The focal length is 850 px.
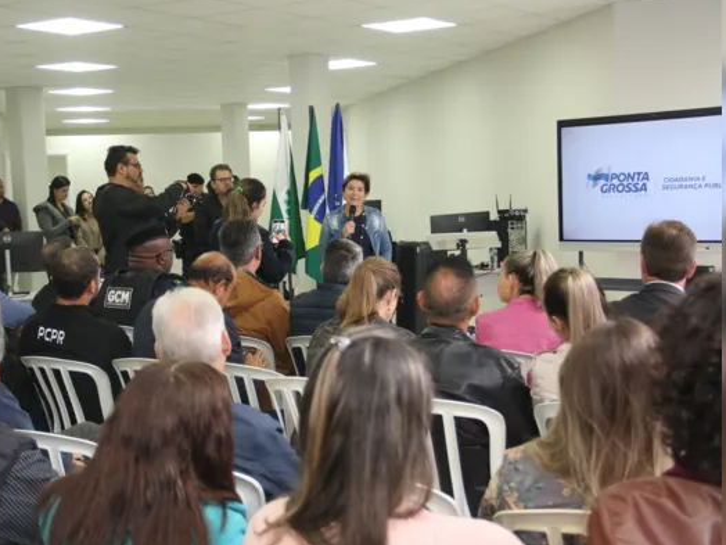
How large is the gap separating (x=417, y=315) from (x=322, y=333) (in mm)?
2593

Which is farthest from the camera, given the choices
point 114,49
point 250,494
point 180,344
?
point 114,49

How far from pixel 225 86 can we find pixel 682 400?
10460 millimetres

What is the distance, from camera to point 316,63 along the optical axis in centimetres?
857

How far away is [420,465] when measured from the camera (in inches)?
46.2

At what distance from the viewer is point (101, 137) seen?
1649cm

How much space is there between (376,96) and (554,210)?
17.7 ft

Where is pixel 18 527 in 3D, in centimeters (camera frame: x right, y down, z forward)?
(-57, 42, 137)

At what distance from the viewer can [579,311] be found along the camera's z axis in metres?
2.51

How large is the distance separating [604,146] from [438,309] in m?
4.06

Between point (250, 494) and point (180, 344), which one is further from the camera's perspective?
point (180, 344)

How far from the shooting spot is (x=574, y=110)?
7440 millimetres

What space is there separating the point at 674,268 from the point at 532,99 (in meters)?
5.28

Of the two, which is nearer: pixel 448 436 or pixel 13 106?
pixel 448 436

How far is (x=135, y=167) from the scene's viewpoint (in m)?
4.77

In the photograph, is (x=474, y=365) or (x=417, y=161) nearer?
(x=474, y=365)

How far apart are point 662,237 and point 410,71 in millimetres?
7500

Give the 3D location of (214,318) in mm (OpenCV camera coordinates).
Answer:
(-384, 118, 2171)

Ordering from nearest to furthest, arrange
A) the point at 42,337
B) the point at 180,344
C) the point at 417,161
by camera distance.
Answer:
the point at 180,344
the point at 42,337
the point at 417,161

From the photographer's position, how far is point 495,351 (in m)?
2.38

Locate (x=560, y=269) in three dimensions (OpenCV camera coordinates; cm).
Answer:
(61, -1, 266)

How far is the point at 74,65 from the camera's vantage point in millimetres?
8762

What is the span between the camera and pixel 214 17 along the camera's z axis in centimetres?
661
